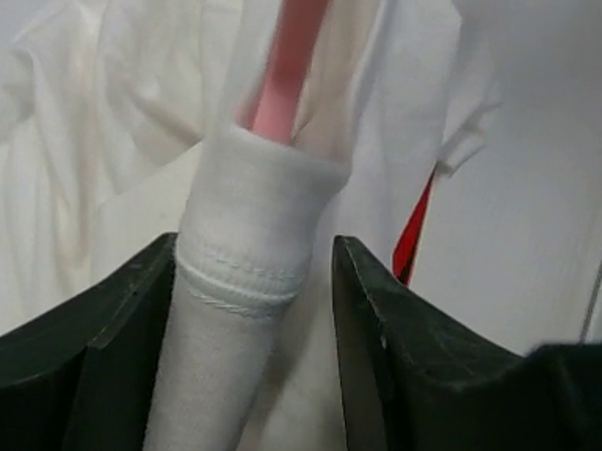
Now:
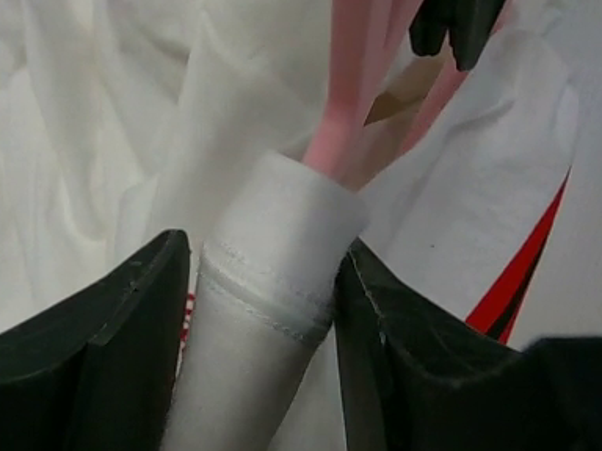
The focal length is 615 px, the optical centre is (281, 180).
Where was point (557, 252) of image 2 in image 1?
hidden
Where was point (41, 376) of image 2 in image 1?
on the gripper
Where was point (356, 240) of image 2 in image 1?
on the gripper
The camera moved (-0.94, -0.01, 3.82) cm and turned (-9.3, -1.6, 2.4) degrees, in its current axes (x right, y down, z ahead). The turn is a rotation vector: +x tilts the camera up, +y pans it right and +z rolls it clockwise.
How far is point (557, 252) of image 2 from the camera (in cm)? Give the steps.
Same point in image 1: hidden, so can't triangulate
Estimated depth ≈ 30.5 cm
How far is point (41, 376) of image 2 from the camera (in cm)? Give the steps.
Same point in image 1: it moves with the camera, so can't triangulate
Estimated depth ≈ 6.6 cm
